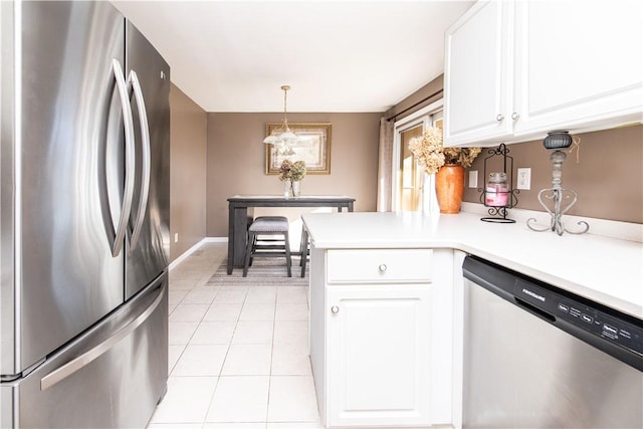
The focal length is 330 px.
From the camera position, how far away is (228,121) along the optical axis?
18.6 feet

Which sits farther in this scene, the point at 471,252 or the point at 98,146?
the point at 471,252

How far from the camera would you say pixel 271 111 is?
5.55m

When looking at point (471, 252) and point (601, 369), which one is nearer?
point (601, 369)

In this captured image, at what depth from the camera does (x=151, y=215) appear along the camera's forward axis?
4.34ft

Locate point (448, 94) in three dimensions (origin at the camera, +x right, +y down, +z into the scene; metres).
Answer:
(0.71, -0.67, 1.83)

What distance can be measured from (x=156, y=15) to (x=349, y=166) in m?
3.85

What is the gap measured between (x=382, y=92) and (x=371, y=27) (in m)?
1.92

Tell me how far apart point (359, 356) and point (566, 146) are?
114 centimetres

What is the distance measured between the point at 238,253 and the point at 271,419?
2617mm

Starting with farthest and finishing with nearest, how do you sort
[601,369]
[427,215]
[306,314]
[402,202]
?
[402,202]
[306,314]
[427,215]
[601,369]

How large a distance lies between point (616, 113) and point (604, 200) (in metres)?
0.59

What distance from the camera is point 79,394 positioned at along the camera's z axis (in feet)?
3.01

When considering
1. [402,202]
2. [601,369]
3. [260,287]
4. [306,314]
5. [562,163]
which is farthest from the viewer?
[402,202]

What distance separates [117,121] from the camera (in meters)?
1.02

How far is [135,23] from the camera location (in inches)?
97.7

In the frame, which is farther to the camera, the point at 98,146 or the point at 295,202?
the point at 295,202

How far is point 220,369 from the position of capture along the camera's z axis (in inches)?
73.9

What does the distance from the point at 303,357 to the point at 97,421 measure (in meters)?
1.20

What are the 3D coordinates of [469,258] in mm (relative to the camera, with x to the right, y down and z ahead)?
(532, 159, 1185)

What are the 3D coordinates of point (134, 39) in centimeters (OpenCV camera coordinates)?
(-65, -61, 115)

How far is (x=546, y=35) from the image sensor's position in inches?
46.3

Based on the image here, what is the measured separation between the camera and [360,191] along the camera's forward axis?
5832 millimetres
